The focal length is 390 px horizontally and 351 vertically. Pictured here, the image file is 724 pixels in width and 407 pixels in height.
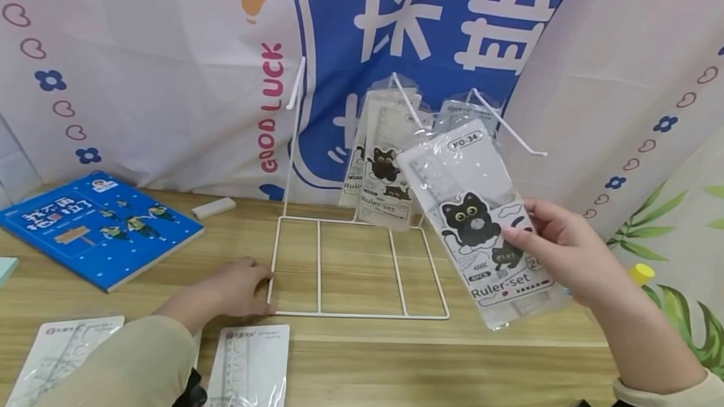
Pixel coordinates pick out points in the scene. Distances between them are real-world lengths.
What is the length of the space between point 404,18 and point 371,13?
73mm

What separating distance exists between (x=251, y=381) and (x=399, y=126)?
14.57 inches

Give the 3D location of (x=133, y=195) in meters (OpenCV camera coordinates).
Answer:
(-0.353, -0.013, 0.612)

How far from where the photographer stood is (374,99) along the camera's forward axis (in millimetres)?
479

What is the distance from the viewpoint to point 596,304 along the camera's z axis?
0.297 metres

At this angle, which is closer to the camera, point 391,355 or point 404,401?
point 404,401

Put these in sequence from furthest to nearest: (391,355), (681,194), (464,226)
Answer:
(681,194) > (391,355) > (464,226)

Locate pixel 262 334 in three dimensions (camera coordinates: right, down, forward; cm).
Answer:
(-11.9, 17.5, 45.9)

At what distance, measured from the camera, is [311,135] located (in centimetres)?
61.4

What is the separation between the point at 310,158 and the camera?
653 mm

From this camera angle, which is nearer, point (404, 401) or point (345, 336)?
point (404, 401)

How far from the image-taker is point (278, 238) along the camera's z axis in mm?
609

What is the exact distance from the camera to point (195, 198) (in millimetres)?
659

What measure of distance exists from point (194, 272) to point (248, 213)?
0.146 meters

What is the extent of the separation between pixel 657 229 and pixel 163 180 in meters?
0.855

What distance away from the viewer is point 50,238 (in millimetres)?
521

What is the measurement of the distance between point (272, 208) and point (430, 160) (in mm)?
388

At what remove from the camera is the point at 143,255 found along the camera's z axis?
52.8 centimetres

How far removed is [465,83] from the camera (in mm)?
538

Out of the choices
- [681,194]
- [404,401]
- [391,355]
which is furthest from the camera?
[681,194]

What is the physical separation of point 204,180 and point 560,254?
0.550m

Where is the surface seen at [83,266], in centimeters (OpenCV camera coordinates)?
(-35.0, 8.8, 49.4)

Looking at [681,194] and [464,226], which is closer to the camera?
[464,226]
